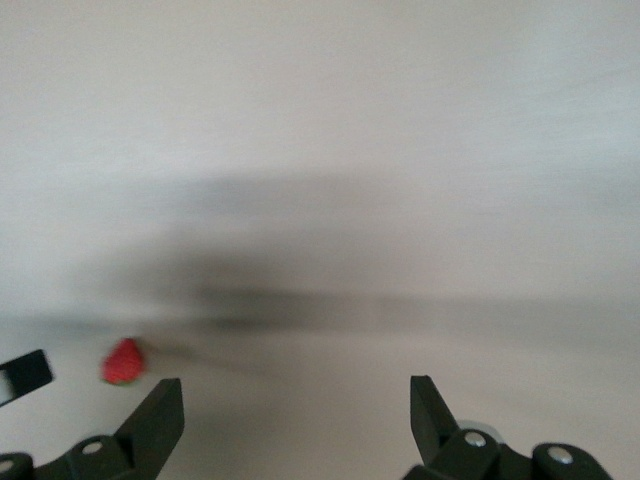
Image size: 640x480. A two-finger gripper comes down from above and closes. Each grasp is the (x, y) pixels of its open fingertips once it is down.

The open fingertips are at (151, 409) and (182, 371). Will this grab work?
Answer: No

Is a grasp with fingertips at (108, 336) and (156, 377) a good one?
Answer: Yes

